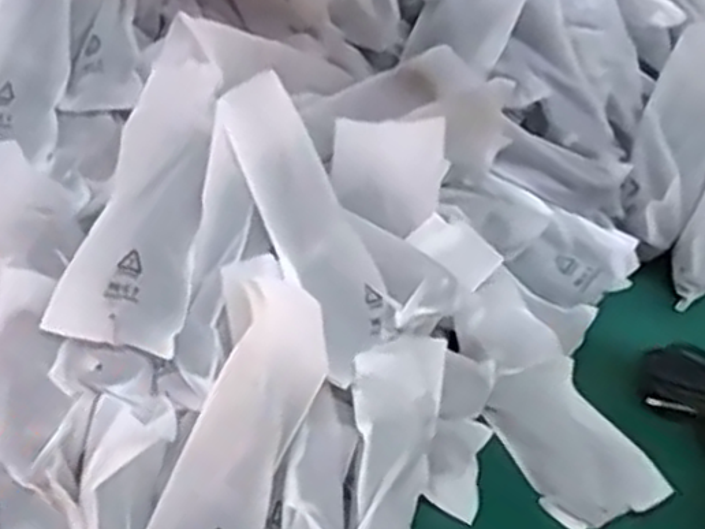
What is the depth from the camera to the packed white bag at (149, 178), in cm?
45.0
